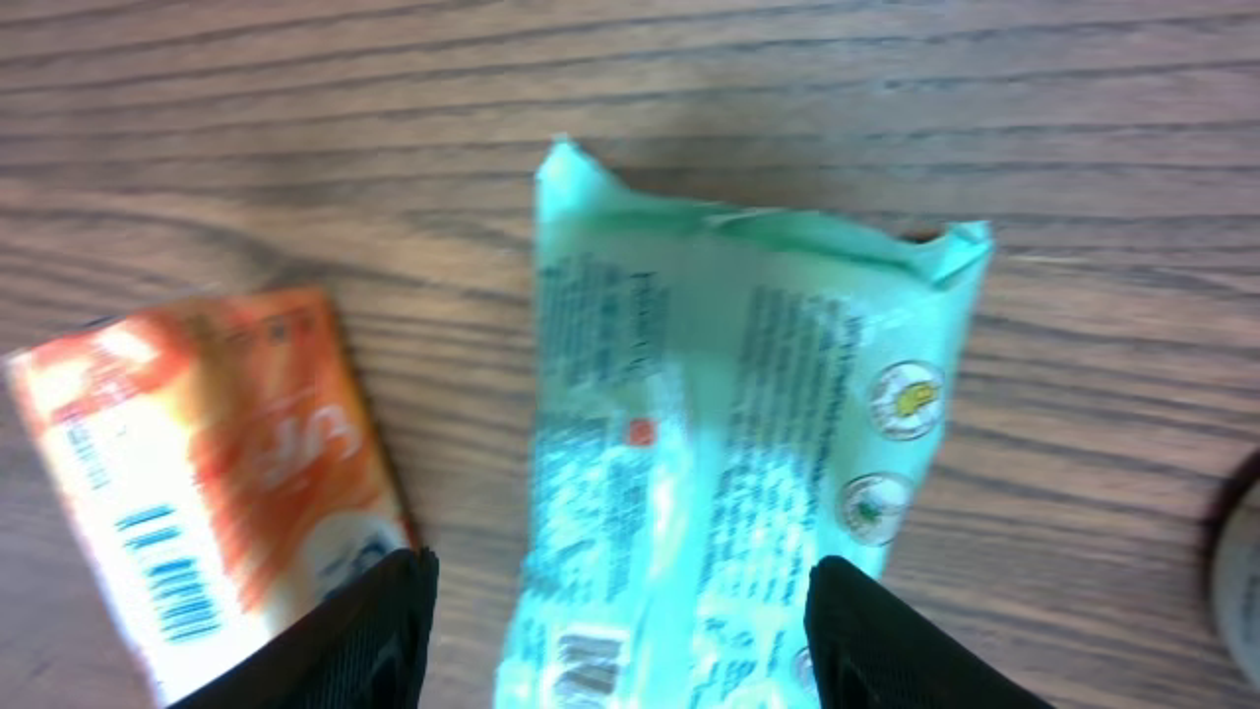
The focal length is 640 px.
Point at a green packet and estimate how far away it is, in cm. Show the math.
Position in the image: (755, 327)
Endpoints: (537, 424), (929, 457)
Size in pixels = √((929 − 537)² + (457 − 424)²) = 393 px
Real size ≈ 6.8 cm
Distance from the camera = focal length × real size ÷ size in pixels = 640 × 6.8 ÷ 393 = 11.1 cm
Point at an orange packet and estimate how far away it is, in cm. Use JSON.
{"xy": [193, 414], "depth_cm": 10.7}
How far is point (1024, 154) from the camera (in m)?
0.115
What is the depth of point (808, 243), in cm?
10.4
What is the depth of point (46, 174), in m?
0.156
